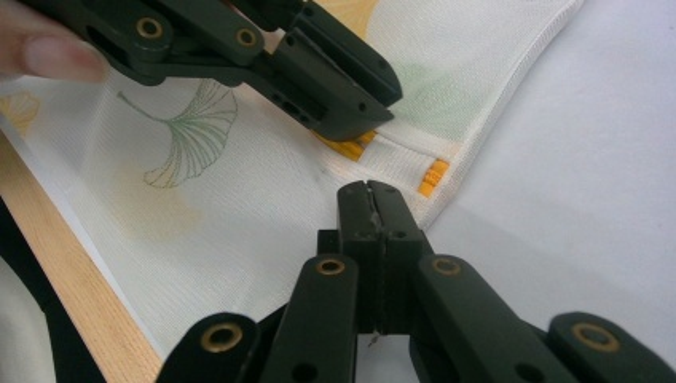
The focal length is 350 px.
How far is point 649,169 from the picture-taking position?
94 mm

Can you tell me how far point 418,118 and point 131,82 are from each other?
5.64 inches

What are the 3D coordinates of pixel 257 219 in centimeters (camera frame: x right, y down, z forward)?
(-3.0, 1.1, 13.0)

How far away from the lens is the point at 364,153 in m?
0.112

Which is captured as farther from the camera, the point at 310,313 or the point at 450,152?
the point at 450,152

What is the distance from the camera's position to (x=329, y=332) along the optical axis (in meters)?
0.051

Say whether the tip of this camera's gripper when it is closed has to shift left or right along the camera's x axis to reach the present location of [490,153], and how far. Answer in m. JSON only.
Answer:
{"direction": "right", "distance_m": 0.039}

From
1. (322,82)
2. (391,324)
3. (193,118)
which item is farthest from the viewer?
(193,118)

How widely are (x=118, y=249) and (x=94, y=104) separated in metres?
0.082

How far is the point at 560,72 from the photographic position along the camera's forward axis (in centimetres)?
11.2

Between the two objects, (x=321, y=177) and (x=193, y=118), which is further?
(x=193, y=118)

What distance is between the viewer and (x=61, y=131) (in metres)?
0.176

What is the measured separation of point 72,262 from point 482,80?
0.194m

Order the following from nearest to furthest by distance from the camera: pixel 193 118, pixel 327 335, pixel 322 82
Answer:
pixel 327 335, pixel 322 82, pixel 193 118

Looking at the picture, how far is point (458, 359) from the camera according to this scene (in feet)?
0.161

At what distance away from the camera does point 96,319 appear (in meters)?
0.149

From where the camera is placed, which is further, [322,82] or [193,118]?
[193,118]

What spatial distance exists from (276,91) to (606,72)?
103 millimetres

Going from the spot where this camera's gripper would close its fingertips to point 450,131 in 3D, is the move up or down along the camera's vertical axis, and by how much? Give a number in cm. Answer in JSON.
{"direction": "up", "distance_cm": 2.6}

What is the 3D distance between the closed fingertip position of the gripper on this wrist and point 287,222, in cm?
3.1

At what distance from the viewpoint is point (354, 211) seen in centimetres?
8.1

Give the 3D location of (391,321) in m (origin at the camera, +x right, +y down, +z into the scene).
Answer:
(0.011, 0.028, 0.074)

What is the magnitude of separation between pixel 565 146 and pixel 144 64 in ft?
0.394

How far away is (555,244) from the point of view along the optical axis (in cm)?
9.4

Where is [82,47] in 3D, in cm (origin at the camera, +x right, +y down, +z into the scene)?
(-6.6, -3.7, 8.9)

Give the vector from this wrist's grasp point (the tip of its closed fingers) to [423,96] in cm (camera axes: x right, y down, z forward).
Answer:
(2.2, -4.0, 1.1)

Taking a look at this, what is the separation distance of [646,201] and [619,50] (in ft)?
0.167
